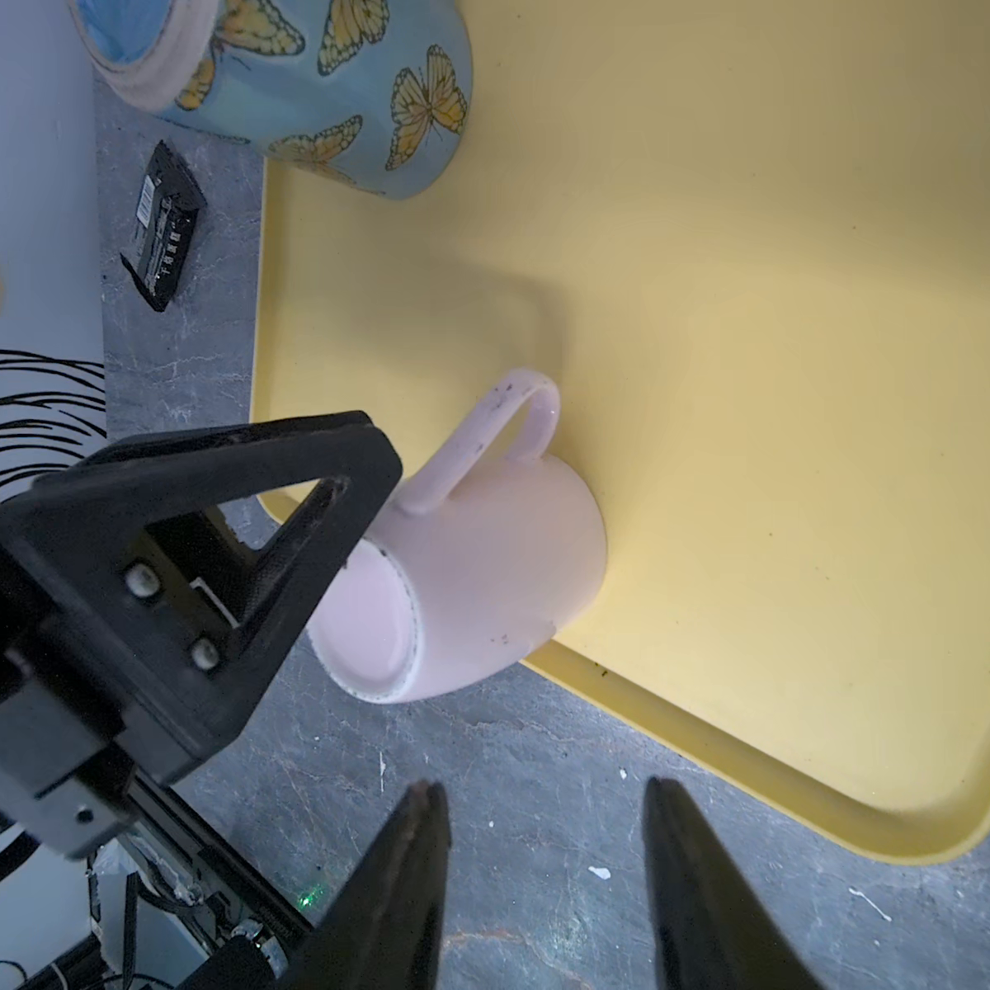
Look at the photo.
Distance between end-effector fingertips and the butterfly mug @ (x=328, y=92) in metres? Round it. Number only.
0.22
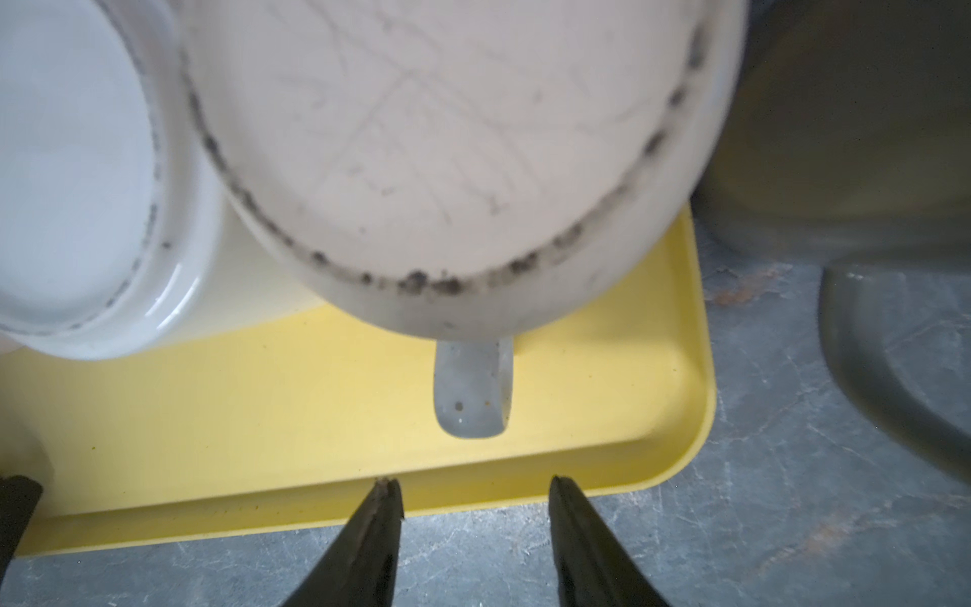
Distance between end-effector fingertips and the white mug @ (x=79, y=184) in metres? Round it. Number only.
0.11
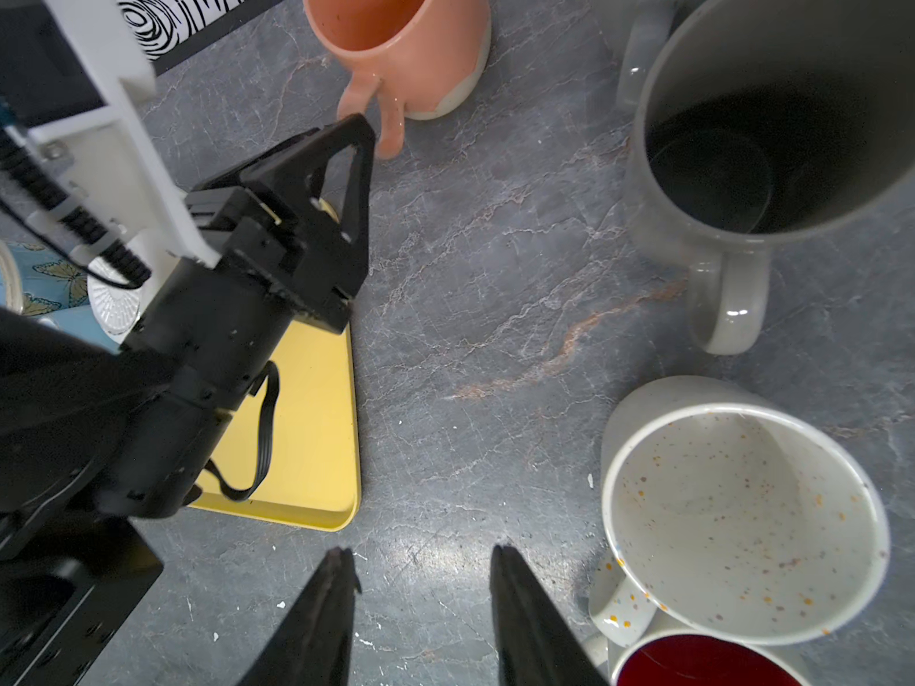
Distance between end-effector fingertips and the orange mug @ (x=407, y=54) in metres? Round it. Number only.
0.22
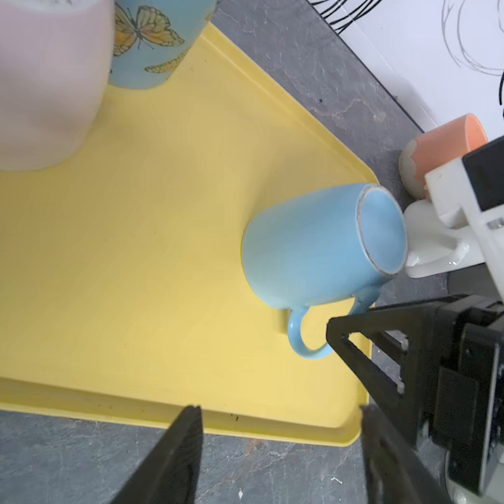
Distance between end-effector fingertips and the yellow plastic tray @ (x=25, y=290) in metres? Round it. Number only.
0.15
